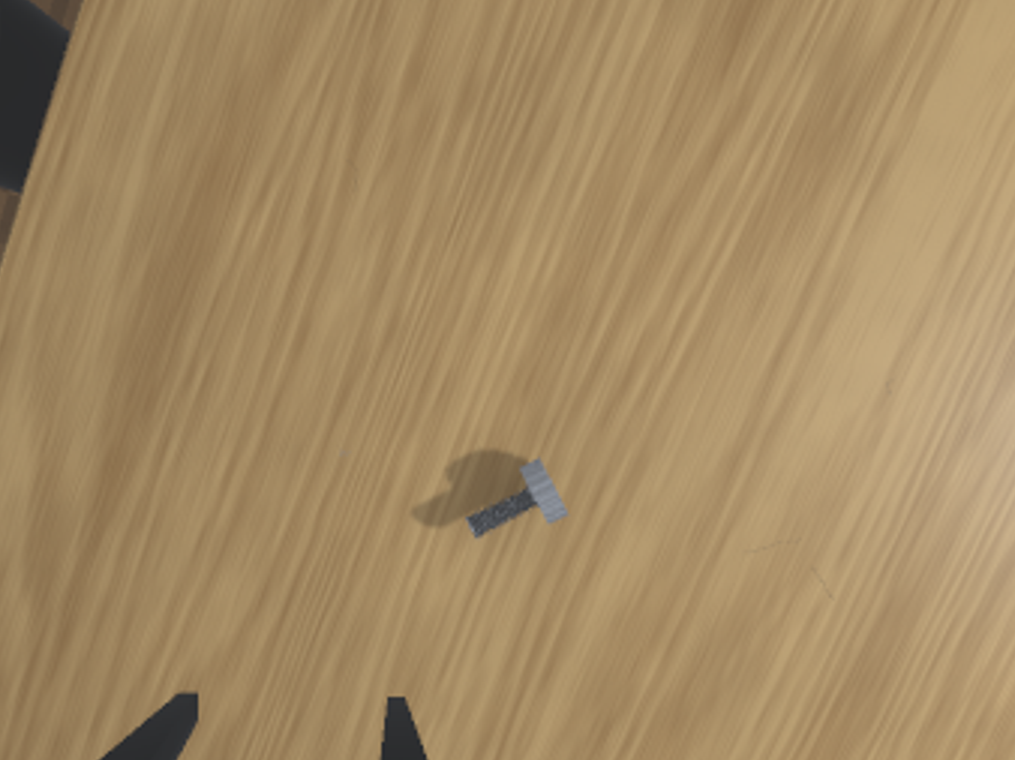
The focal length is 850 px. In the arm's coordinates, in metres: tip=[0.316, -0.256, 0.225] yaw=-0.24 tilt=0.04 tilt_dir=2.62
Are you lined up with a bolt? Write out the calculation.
Bolt: pixel (521, 503)
Where the gripper would land: (382, 508)
Gap right in the image ≈ 0.054 m
Gap up in the image ≈ 0.007 m
Image right, in the arm's axes = (cos(yaw), sin(yaw)) = (cos(-0.24), sin(-0.24)) = (0.971, -0.238)
Image up, in the arm's axes = (-sin(yaw), cos(yaw)) = (0.238, 0.971)
Move = gap right * image right + gap up * image up = 0.054 * (0.971, -0.238) + 0.007 * (0.238, 0.971) = (0.054, -0.006) m
Target = tip + move = (0.316, -0.256) + (0.054, -0.006) = (0.370, -0.262) m
Distance to move = sqrt(0.054^2 + (-0.006)^2) = 0.054 m
Lined up (within 0.02 m)? 0.054 >= 0.02, so no
